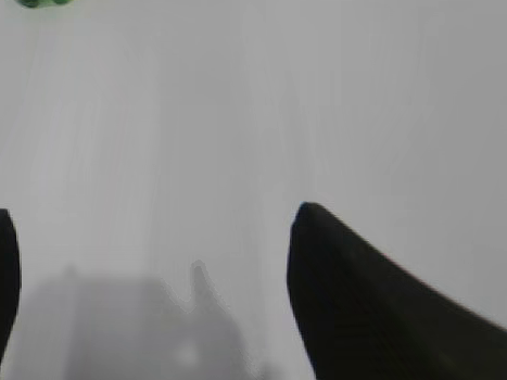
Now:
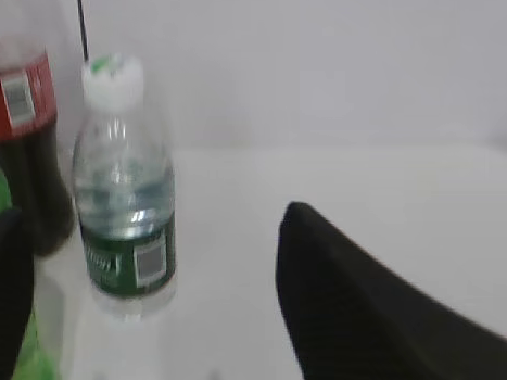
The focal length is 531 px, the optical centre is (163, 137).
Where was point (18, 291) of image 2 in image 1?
on the gripper
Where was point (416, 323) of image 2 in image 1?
on the gripper
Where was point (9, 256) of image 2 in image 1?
on the gripper
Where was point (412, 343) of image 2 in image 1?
on the gripper
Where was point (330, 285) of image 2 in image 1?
on the gripper
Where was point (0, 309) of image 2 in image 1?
on the gripper
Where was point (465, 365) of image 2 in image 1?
on the gripper
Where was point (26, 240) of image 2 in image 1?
on the gripper
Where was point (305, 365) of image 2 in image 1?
on the gripper
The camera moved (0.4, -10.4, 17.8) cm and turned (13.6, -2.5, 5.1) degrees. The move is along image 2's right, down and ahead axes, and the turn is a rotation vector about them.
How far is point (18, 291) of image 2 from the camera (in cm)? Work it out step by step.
In image 1: it moves with the camera, so can't triangulate
Depth by eye ≈ 11.1 cm
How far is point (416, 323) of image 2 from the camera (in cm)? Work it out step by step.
In image 1: it moves with the camera, so can't triangulate
Depth by eye ≈ 7.4 cm
